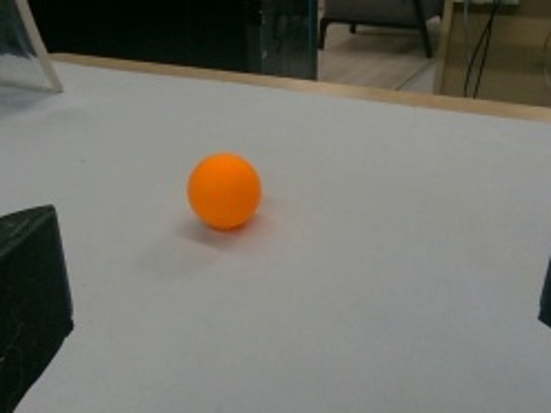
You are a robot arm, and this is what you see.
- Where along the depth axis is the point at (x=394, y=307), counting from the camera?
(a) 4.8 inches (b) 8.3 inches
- (b)
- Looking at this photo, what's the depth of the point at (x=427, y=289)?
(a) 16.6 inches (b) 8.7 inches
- (b)
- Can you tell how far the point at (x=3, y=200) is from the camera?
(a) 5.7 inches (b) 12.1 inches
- (b)
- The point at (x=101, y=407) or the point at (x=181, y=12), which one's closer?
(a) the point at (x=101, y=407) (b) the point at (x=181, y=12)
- (a)
